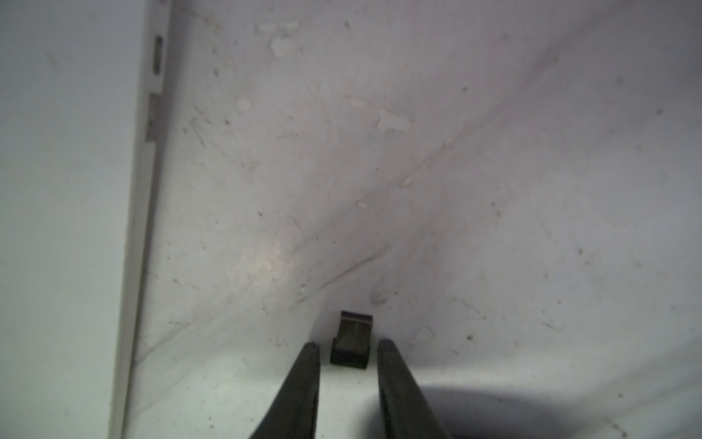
Tell me whether the wireless mouse receiver at [351, 339] is closer to the camera than the surface at [311, 34]. no
With the surface at [573, 116] as zero, what's the depth of the surface at [497, 318]? About 2.1 centimeters further away.
Range to the surface at [87, 297]? Roughly 8.0 centimeters.
Q: distance between the wireless mouse receiver at [351, 339] and the surface at [225, 269]? Roughly 5.2 centimeters.
